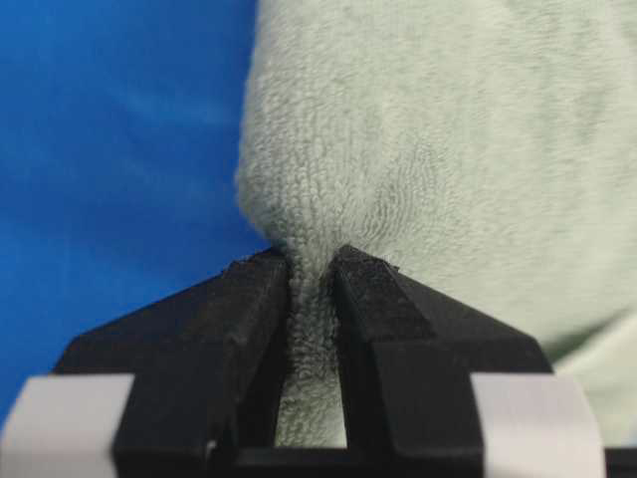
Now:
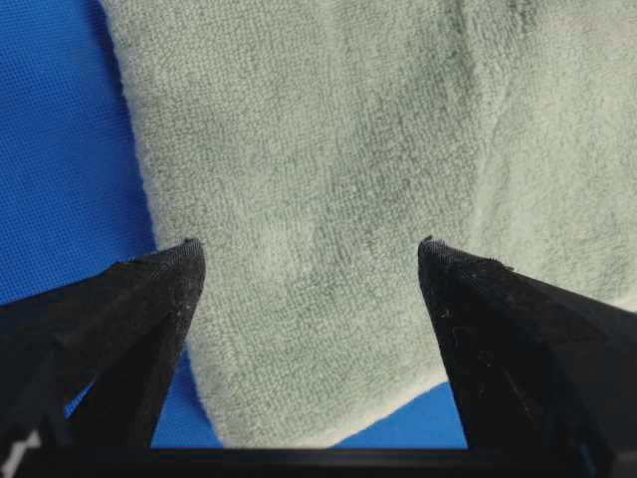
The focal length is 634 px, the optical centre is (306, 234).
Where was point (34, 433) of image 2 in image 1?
on the gripper
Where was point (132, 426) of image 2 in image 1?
on the gripper
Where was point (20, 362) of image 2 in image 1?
on the gripper
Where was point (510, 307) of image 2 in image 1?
on the gripper
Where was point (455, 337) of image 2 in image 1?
on the gripper
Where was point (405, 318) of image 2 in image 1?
hidden
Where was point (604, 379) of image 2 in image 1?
on the gripper
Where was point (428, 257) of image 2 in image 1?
on the gripper
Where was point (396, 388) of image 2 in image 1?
hidden
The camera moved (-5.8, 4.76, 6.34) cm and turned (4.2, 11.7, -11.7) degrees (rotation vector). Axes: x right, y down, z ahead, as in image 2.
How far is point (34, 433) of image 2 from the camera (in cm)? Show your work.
Match in image 1: it moves with the camera, so can't triangulate
Estimated depth: about 8.8 cm
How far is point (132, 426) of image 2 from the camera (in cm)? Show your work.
Match in image 1: it moves with the camera, so can't triangulate
Estimated depth: about 12.4 cm
